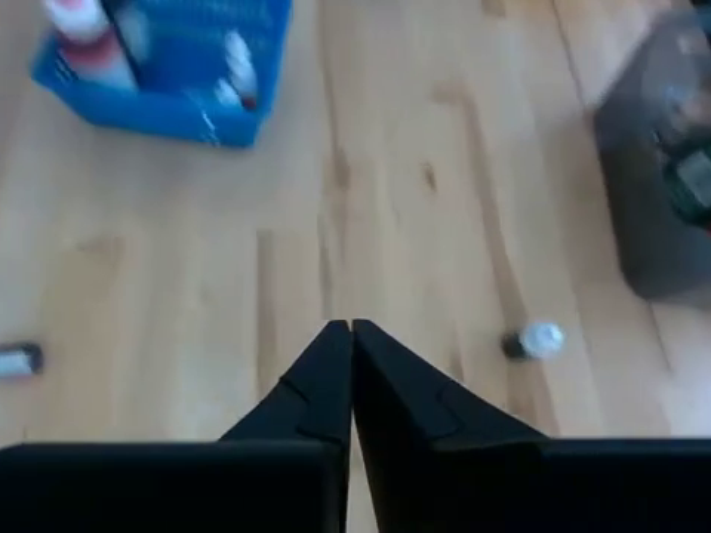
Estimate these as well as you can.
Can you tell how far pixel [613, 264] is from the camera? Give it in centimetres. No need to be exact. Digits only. 36
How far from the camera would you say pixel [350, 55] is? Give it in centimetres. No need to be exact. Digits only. 40
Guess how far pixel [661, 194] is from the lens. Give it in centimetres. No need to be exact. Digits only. 32
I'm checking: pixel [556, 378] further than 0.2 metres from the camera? Yes
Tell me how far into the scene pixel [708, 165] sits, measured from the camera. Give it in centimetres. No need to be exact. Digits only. 33
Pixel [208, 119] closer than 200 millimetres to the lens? No
